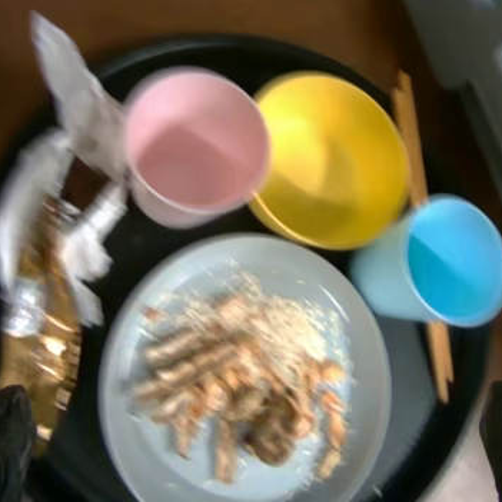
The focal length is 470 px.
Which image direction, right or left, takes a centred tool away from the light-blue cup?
Left.
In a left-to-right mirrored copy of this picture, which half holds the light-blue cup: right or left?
Left.
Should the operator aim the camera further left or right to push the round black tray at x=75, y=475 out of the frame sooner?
Right.
